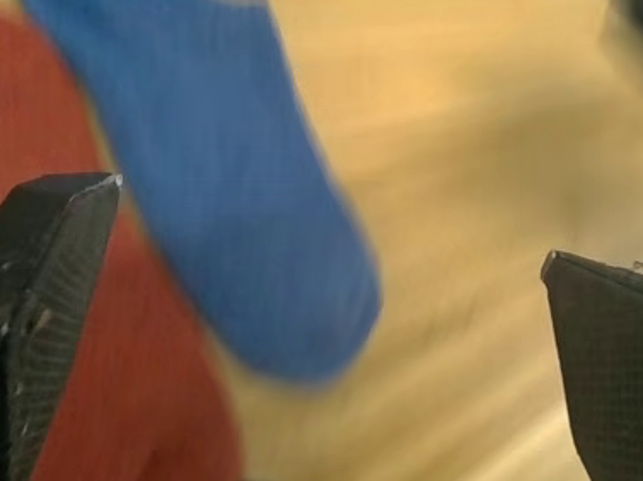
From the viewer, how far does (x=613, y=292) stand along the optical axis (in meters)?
0.092

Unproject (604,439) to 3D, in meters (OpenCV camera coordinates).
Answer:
(0.036, 0.025, 0.088)

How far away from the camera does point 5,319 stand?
0.206 ft

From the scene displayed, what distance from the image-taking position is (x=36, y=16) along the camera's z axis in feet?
0.621

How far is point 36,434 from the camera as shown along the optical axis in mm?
74

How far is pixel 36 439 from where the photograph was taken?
0.075 m

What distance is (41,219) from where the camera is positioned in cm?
7.6

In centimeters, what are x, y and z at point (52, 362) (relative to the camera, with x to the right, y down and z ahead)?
(-3.1, 1.4, 7.6)

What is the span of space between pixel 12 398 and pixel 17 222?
2.0 centimetres

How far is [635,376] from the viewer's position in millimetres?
83

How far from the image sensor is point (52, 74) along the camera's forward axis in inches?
7.14

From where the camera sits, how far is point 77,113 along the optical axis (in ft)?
0.593

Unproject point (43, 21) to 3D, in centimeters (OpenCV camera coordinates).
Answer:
(-8.1, -6.4, 19.0)
